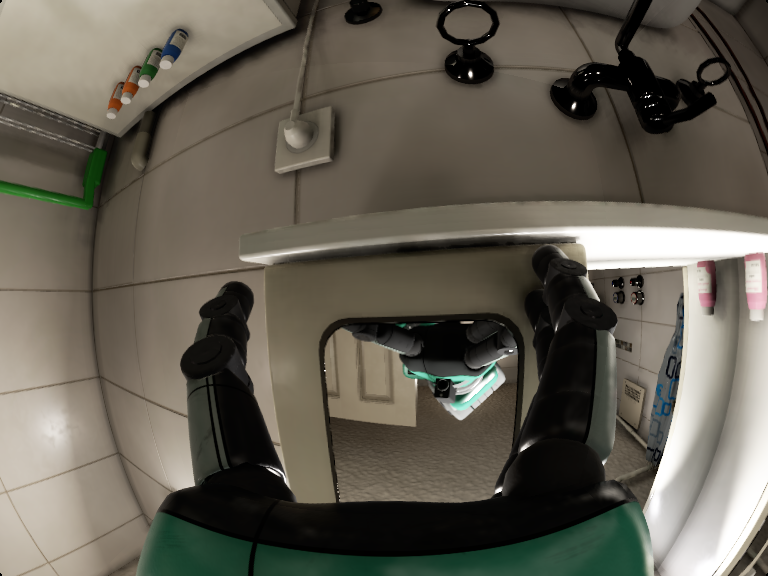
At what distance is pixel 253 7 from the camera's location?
27.1 cm

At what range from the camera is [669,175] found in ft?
0.742

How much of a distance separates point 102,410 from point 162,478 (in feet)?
1.039

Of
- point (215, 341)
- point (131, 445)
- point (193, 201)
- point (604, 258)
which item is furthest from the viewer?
point (131, 445)

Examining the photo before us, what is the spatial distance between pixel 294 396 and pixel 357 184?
0.252 meters

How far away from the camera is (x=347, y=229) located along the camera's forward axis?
15.1 cm

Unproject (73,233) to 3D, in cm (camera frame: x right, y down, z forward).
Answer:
(-87.5, -15.4, 45.9)

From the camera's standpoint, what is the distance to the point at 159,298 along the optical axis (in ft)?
1.388

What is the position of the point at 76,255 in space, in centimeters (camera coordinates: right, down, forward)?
(-86.8, -9.2, 47.4)

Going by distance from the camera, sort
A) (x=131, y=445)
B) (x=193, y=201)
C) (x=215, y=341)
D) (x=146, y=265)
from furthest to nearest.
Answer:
(x=131, y=445) → (x=146, y=265) → (x=193, y=201) → (x=215, y=341)

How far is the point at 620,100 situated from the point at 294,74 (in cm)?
49.6

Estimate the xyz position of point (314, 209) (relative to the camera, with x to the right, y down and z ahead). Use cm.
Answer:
(-8.6, -9.8, 34.2)

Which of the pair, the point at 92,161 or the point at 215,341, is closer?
the point at 215,341

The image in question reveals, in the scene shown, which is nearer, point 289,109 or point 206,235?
point 289,109

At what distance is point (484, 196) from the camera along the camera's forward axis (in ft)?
0.961

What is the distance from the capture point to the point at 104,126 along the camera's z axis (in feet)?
1.348

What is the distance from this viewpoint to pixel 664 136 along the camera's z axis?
0.735 ft

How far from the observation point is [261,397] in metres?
0.359

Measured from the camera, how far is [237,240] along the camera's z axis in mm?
372

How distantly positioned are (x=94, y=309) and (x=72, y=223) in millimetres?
259

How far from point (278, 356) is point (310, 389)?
1.17 inches

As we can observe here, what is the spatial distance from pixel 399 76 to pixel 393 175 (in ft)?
0.521

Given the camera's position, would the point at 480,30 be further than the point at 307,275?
Yes
